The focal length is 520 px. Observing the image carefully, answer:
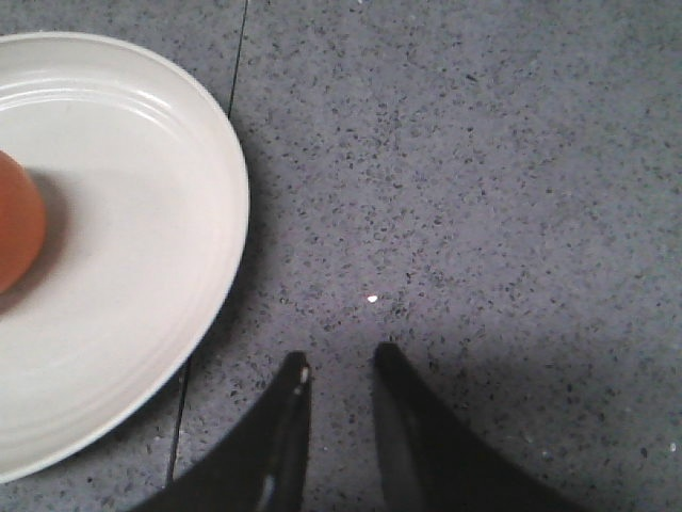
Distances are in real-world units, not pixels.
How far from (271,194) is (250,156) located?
2.4 centimetres

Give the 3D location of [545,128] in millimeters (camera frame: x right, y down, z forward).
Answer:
(104, -58, 265)

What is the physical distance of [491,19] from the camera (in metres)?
0.299

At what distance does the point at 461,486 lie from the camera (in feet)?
0.212

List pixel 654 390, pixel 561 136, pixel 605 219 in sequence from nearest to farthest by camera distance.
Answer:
pixel 654 390
pixel 605 219
pixel 561 136

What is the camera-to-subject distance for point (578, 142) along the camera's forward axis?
0.262m

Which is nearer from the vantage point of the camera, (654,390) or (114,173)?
(654,390)

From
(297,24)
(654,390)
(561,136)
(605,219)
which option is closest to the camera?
(654,390)

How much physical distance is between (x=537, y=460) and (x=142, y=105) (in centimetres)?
23.4

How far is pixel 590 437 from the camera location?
0.664 ft

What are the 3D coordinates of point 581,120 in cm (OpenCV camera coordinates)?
(12.3, -6.2, 26.8)

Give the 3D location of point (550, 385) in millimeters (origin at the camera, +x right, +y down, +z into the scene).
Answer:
(85, 56, 211)

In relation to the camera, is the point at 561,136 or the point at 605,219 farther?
the point at 561,136

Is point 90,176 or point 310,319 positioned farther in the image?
point 90,176

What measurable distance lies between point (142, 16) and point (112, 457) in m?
0.232

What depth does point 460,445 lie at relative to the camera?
75mm

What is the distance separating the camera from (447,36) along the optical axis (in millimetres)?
293

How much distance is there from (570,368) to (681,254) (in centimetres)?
7.8

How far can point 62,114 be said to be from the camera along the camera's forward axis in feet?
0.859

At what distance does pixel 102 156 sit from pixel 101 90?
3.5 cm

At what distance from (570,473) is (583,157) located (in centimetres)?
14.5

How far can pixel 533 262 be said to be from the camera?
0.233 m

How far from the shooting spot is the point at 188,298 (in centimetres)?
21.8
